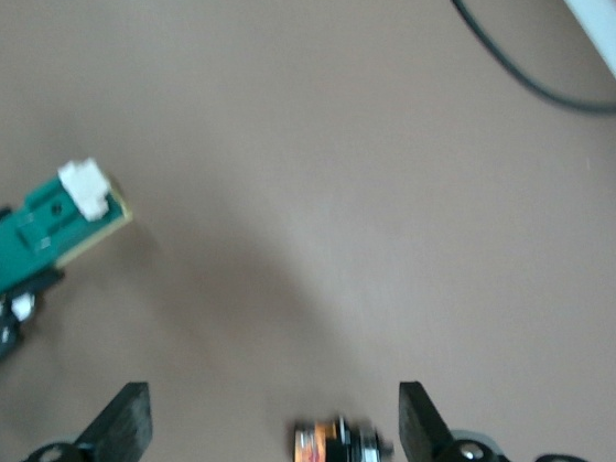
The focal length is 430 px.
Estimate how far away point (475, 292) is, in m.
0.35
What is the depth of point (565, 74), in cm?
35.5
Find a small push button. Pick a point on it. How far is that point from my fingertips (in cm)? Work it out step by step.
Where the fingertips would meet: pixel (273, 398), depth: about 16.4 cm
Small push button: pixel (334, 451), depth: about 31.7 cm
Ahead = object depth - fingertip depth = 31.7 - 16.4 = 15.3 cm
Right of the fingertips: about 3.5 cm
Down from the fingertips: about 9.6 cm
Straight-line distance = sqrt(ahead^2 + right^2 + down^2) = sqrt(15.3^2 + 3.5^2 + 9.6^2) = 18.4 cm
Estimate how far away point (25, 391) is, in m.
0.34
